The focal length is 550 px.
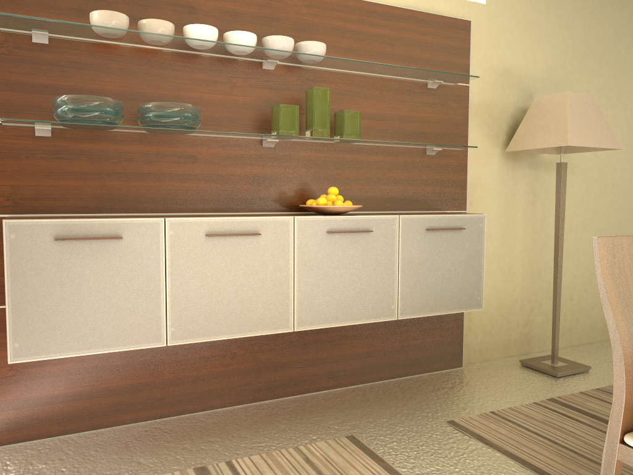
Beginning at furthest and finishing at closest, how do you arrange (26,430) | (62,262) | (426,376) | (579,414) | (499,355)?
(499,355)
(426,376)
(579,414)
(26,430)
(62,262)

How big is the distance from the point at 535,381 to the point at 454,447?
116cm

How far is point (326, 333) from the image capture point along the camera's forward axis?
125 inches

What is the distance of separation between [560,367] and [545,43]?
222 centimetres

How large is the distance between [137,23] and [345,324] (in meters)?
1.79

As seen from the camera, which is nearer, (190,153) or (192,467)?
(192,467)

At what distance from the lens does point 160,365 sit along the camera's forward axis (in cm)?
276

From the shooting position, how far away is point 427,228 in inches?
119

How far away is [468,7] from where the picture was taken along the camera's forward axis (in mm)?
3527

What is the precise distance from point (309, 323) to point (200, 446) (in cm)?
76

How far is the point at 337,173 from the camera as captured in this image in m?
3.14

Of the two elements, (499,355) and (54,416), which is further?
(499,355)

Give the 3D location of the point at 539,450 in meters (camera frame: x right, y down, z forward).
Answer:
(1.00, 0.95, 2.45)

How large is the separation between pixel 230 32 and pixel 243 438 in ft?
6.31

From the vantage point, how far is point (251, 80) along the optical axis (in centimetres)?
287

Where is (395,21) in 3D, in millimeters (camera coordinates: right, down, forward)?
(470, -1275, 3245)

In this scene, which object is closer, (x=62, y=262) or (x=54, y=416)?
(x=62, y=262)

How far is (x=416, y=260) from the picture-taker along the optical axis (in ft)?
9.86

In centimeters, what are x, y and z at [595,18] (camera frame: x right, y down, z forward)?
(207, -162, 406)

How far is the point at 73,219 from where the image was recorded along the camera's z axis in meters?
2.23

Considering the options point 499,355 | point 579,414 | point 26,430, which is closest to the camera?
point 26,430

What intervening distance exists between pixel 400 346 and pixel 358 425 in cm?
81

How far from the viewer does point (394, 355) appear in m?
3.40
